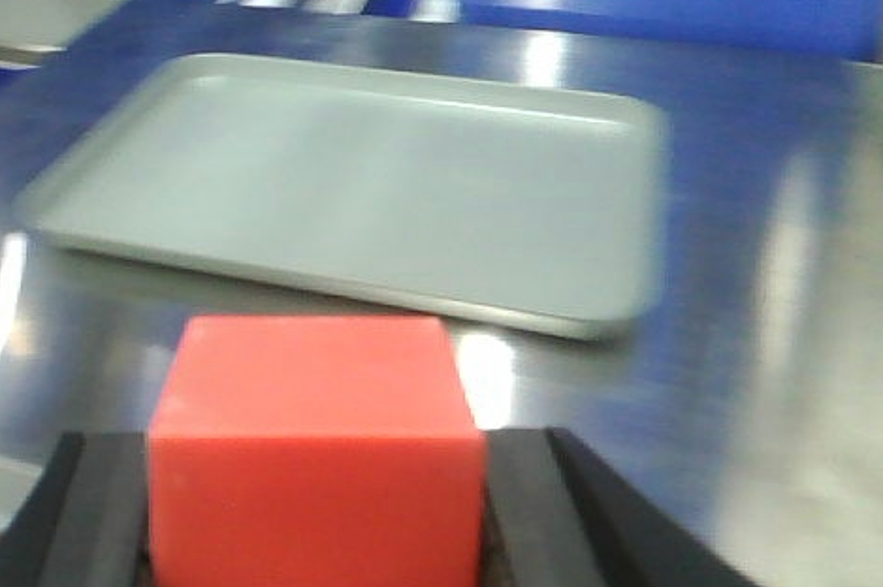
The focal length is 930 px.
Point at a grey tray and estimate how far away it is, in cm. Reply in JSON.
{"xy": [486, 202], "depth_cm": 57.1}
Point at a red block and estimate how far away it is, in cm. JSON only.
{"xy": [319, 443], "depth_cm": 9.2}
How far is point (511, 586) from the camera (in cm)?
8.9
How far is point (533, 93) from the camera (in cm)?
64.9
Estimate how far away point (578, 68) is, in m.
0.726
